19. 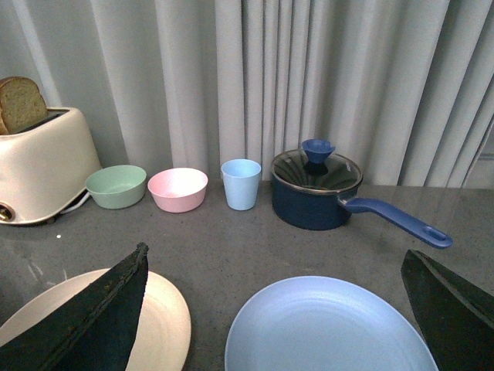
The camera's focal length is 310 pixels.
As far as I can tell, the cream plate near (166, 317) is 38 centimetres from the camera.
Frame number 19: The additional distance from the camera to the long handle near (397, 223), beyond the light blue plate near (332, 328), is 6 centimetres.
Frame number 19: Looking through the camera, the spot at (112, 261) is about 48 centimetres away.
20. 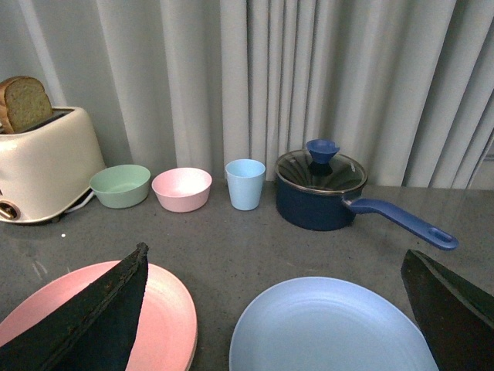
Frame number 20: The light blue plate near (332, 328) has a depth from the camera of 38 centimetres.
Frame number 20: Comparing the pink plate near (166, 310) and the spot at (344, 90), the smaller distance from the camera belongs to the pink plate near (166, 310).
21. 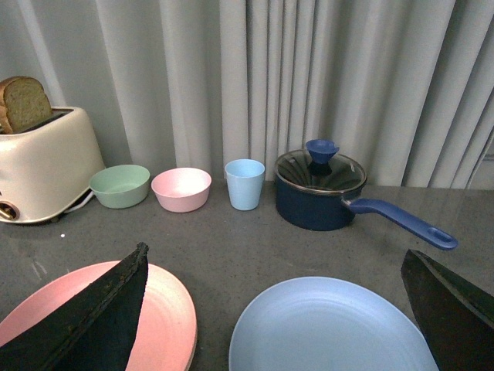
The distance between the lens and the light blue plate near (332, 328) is 38 centimetres.
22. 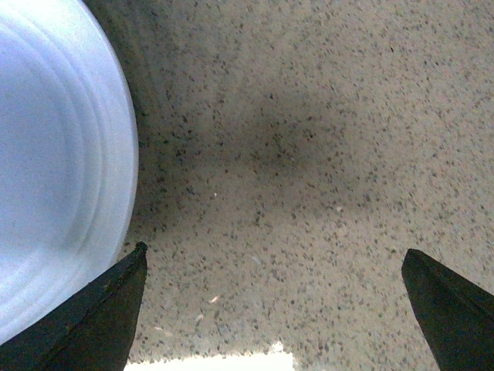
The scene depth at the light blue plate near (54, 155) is 15 centimetres.
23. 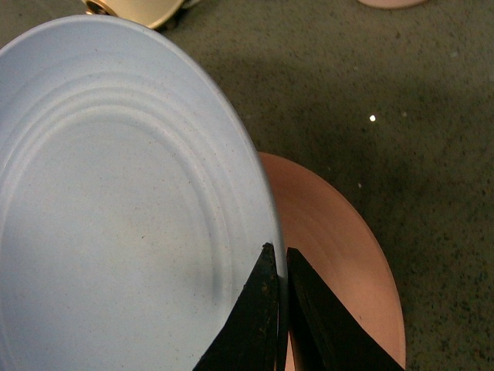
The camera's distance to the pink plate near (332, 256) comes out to 19 centimetres.
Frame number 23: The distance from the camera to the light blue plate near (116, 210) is 14 centimetres.
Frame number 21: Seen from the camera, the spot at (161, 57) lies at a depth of 61 centimetres.
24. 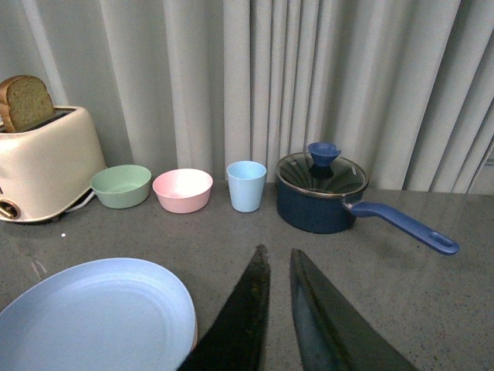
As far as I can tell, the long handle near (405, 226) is 42 centimetres from the camera.
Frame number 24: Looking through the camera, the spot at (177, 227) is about 56 centimetres away.
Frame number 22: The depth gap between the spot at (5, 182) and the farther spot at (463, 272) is 5 centimetres.
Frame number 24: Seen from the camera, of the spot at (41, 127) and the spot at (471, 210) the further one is the spot at (471, 210).
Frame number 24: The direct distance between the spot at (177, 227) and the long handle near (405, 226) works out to 37 centimetres.
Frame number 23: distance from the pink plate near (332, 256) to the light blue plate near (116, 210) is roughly 12 centimetres
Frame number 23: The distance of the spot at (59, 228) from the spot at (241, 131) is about 12 centimetres.
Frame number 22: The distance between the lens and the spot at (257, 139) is 17 centimetres.
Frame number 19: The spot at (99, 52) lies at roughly 61 centimetres from the camera.
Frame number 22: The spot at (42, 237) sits 14 centimetres from the camera.
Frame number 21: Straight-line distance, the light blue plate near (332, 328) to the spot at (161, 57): 57 centimetres.
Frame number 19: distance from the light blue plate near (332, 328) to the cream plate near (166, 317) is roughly 21 centimetres
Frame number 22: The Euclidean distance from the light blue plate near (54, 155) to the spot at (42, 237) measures 4 centimetres.
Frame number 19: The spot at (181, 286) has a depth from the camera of 44 centimetres.
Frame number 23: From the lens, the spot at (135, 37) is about 12 centimetres away.
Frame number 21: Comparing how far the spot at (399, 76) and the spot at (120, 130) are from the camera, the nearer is the spot at (399, 76).
